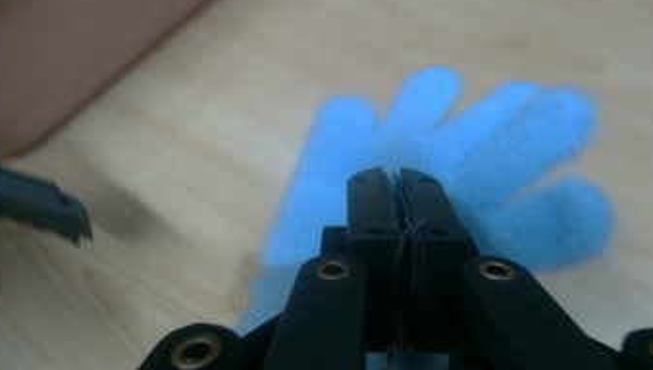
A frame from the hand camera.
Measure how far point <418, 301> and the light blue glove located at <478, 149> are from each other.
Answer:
5.3 inches.
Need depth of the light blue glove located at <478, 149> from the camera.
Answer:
7.7 inches.
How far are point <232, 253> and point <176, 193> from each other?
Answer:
1.9 inches.
